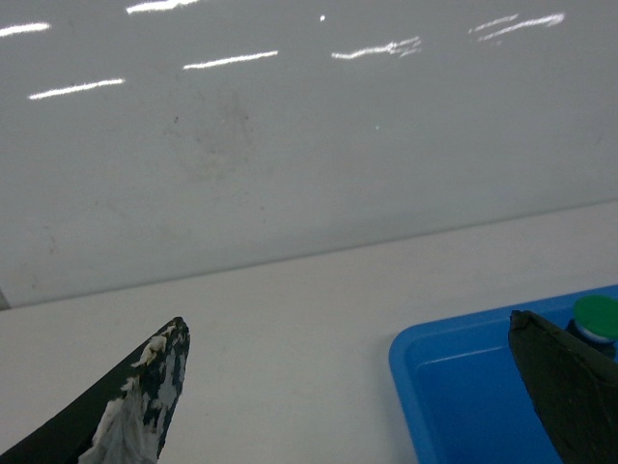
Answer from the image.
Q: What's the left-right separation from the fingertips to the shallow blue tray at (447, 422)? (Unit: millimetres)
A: 96 mm to the right.
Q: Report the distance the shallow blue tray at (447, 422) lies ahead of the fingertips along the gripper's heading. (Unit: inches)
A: 4.7 in.
